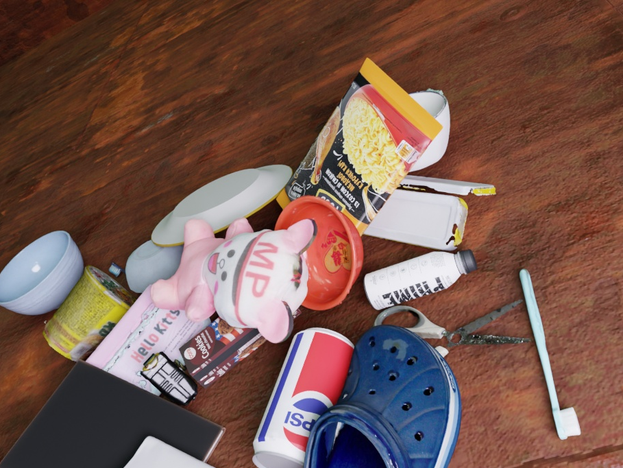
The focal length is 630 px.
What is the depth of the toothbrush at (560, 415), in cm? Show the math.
Opposite edges: (527, 270), (568, 436)
Real size parallel to the image plane ≈ 15.1 cm
Size in the image = √((568 − 527)² + (436 − 270)²) = 171 px
Distance = focal length × real size ÷ size in the image = 630 × 15.1 ÷ 171 = 55.6 cm
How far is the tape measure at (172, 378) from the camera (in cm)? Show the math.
Opposite edges: (147, 359), (193, 399)
Real size parallel to the image plane ≈ 7.0 cm
Size in the image = √((193 − 147)² + (399 − 359)²) = 61 px
Distance = focal length × real size ÷ size in the image = 630 × 7.0 ÷ 61 = 72.3 cm
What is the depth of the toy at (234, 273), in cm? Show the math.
Opposite edges: (149, 290), (307, 289)
Real size parallel to the image plane ≈ 17.9 cm
Size in the image = √((307 − 149)² + (290 − 289)²) = 158 px
Distance = focal length × real size ÷ size in the image = 630 × 17.9 ÷ 158 = 71.4 cm
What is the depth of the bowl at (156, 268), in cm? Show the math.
Opposite edges: (125, 277), (182, 246)
Real size parallel to the image plane ≈ 9.3 cm
Size in the image = √((182 − 125)² + (277 − 246)²) = 65 px
Distance = focal length × real size ÷ size in the image = 630 × 9.3 ÷ 65 = 90.1 cm
